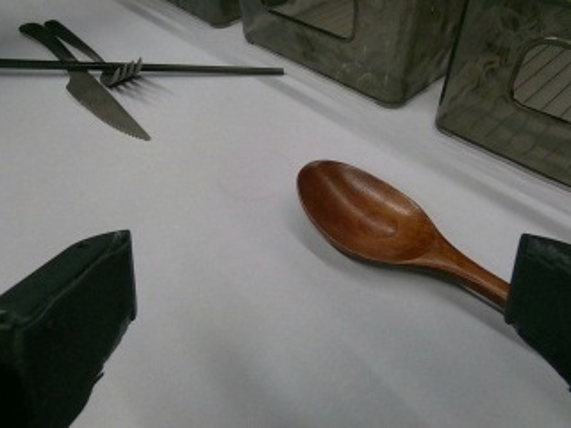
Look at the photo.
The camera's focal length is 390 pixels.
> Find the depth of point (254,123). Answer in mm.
232
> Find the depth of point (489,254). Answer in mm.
161
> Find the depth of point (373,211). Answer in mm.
164
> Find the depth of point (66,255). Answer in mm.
70
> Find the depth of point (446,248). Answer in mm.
151
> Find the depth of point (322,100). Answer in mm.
242
